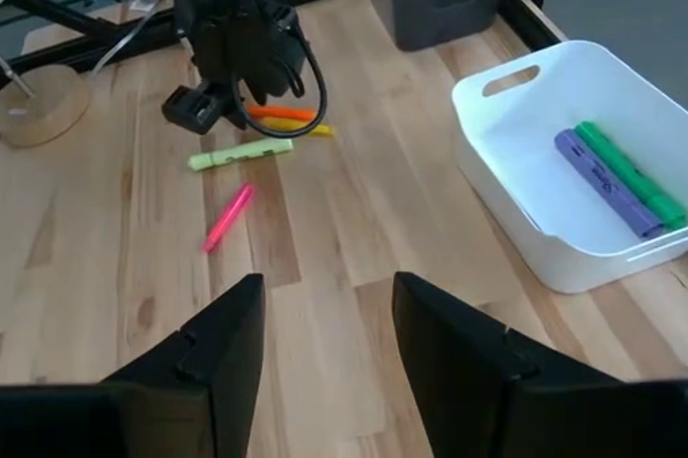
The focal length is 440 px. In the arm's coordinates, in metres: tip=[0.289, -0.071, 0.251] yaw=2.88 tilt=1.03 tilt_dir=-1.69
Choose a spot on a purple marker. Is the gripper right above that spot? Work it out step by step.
Purple marker: at (645, 223)
Spot straight below the gripper: (392, 455)
Gap right in the picture ≈ 0.222 m
Gap up in the picture ≈ 0.154 m
Picture right, in the arm's axes = (cos(yaw), sin(yaw)) = (cos(2.88), sin(2.88)) = (-0.966, 0.259)
Picture up, in the arm's axes = (-sin(yaw), cos(yaw)) = (-0.259, -0.966)
Move = gap right × picture right + gap up × picture up = 0.222 × (-0.966, 0.259) + 0.154 × (-0.259, -0.966) = (-0.254, -0.091) m
Target = tip + move = (0.289, -0.071) + (-0.254, -0.091) = (0.035, -0.162) m
Distance to move = √((-0.254)² + (-0.091)²) = 0.270 m
Lined up (within 0.02 m)? 0.270 ≥ 0.02, so no
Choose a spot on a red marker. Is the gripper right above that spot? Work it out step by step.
Red marker: at (237, 206)
Spot straight below the gripper: (392, 455)
Gap right in the picture ≈ -0.128 m
Gap up in the picture ≈ 0.236 m
Picture right, in the arm's axes = (cos(yaw), sin(yaw)) = (cos(2.88), sin(2.88)) = (-0.966, 0.259)
Picture up, in the arm's axes = (-sin(yaw), cos(yaw)) = (-0.259, -0.966)
Move = gap right × picture right + gap up × picture up = -0.128 × (-0.966, 0.259) + 0.236 × (-0.259, -0.966) = (0.063, -0.261) m
Target = tip + move = (0.289, -0.071) + (0.063, -0.261) = (0.352, -0.332) m
Distance to move = √(0.063² + (-0.261)²) = 0.268 m
Lined up (within 0.02 m)? 0.268 ≥ 0.02, so no
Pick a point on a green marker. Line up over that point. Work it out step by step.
Green marker: at (264, 147)
Spot straight below the gripper: (392, 455)
Gap right in the picture ≈ -0.099 m
Gap up in the picture ≈ 0.308 m
Picture right, in the arm's axes = (cos(yaw), sin(yaw)) = (cos(2.88), sin(2.88)) = (-0.966, 0.259)
Picture up, in the arm's axes = (-sin(yaw), cos(yaw)) = (-0.259, -0.966)
Move = gap right × picture right + gap up × picture up = -0.099 × (-0.966, 0.259) + 0.308 × (-0.259, -0.966) = (0.016, -0.323) m
Target = tip + move = (0.289, -0.071) + (0.016, -0.323) = (0.305, -0.394) m
Distance to move = √(0.016² + (-0.323)²) = 0.323 m
Lined up already (within 0.02 m)? 0.323 ≥ 0.02, so no
